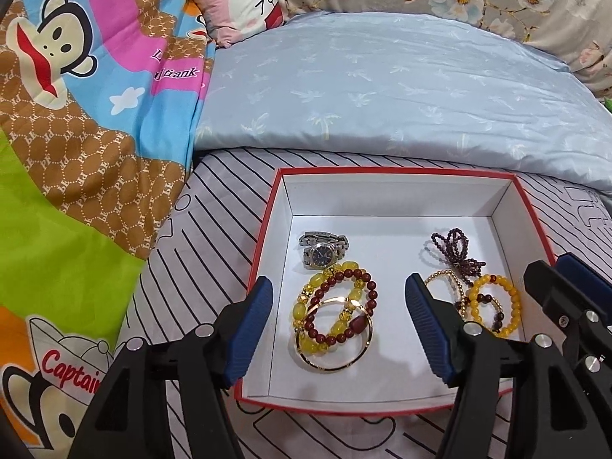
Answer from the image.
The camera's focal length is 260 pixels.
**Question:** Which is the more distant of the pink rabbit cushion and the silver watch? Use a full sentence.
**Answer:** Measured from the camera, the farther of the pink rabbit cushion and the silver watch is the pink rabbit cushion.

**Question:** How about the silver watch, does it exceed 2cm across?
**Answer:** Yes.

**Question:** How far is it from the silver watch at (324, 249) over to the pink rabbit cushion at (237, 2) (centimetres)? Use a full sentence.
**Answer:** distance from the silver watch at (324, 249) to the pink rabbit cushion at (237, 2) is roughly 77.4cm

